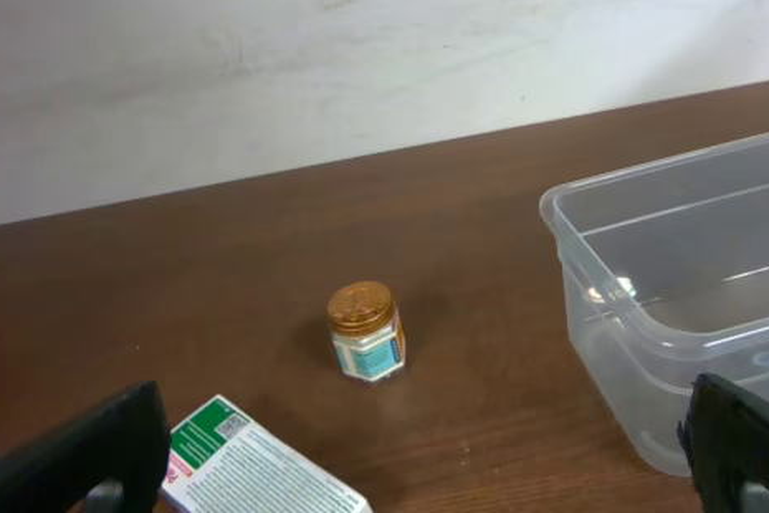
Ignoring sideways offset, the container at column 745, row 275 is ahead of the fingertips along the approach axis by 23.3cm.
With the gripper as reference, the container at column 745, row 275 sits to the right.
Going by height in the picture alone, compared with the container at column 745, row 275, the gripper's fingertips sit lower.
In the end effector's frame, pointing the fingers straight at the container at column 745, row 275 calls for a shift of 20.8cm right and 12.0cm down.
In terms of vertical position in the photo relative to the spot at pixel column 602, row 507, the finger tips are further up.
